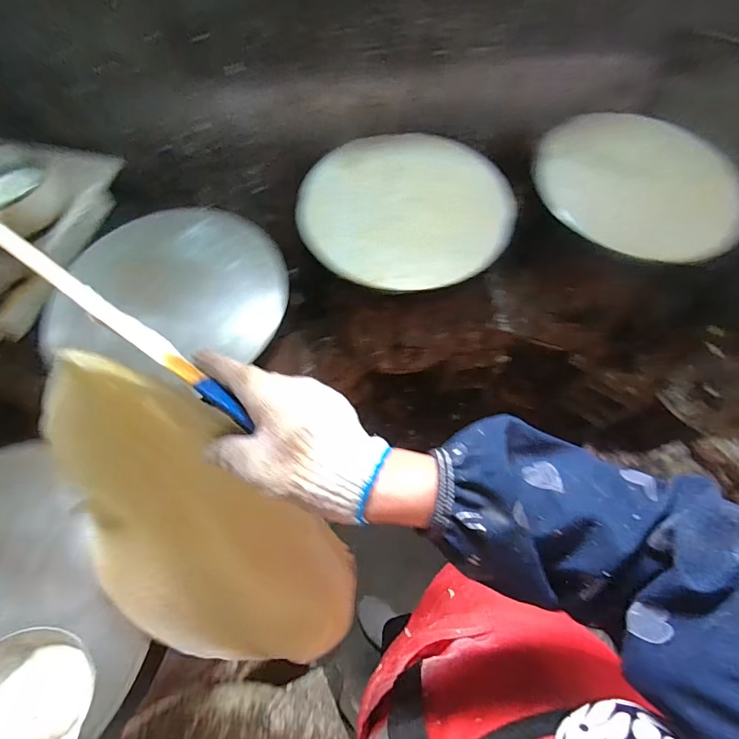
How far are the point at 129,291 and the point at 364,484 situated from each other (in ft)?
2.11

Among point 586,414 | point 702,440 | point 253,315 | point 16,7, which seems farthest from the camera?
point 586,414

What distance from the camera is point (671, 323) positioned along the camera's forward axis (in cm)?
102.2

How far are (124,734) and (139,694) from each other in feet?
1.16

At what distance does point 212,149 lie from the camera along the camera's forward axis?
98.0 centimetres

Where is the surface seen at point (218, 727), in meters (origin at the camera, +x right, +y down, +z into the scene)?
(-0.258, 0.612, 0.688)

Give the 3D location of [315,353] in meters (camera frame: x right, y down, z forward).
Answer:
(-0.150, -0.043, 1.114)

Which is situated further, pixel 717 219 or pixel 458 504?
pixel 717 219

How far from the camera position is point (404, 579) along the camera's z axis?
1250 millimetres

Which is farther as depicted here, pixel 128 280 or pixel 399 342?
pixel 399 342

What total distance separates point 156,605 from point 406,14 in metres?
1.09

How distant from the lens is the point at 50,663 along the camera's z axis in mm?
350

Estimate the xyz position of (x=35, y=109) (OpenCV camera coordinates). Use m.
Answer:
(-0.725, -0.565, 0.874)

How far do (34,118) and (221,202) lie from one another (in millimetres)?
406

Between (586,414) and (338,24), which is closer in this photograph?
(338,24)

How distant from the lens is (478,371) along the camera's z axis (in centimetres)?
132.8

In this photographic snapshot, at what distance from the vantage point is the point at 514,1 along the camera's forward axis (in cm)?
80.7

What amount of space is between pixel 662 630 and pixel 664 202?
0.86 meters

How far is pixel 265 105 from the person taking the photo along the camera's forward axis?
914 mm

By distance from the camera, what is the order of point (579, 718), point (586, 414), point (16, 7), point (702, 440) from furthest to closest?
point (586, 414)
point (702, 440)
point (16, 7)
point (579, 718)

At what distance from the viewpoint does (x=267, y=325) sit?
26.34 inches

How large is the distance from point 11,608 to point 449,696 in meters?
0.52

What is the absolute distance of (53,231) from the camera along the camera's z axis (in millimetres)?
792
